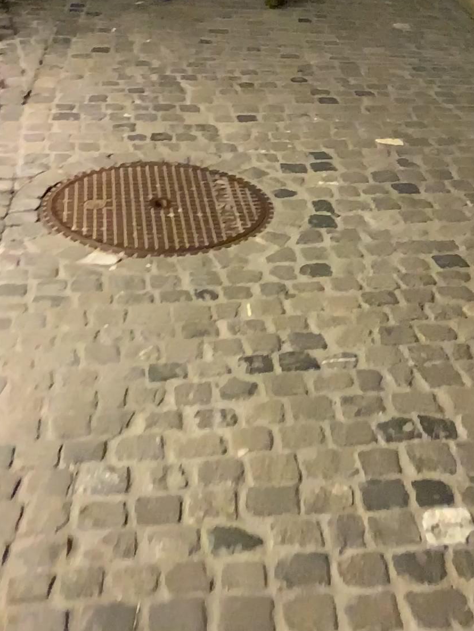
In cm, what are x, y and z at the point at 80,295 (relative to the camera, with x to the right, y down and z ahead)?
(-41, -5, 242)

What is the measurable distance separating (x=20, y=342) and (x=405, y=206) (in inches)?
54.1

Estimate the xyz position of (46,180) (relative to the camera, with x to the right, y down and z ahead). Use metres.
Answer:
(-0.64, -0.46, 3.08)

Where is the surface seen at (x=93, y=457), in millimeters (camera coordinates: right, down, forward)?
(-292, 290, 1863)

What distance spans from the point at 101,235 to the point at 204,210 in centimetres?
36

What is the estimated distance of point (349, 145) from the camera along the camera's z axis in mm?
3430

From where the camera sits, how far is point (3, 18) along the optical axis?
480cm

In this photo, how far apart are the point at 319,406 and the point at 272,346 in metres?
0.26

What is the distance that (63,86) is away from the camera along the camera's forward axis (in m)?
3.92

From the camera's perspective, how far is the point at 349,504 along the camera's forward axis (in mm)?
1728

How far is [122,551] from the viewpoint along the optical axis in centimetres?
164

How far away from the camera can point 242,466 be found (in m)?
1.83

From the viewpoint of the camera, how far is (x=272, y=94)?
3908 mm

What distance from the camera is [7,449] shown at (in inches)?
74.5

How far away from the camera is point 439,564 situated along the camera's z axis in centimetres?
160

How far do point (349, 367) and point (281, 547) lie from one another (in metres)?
0.60
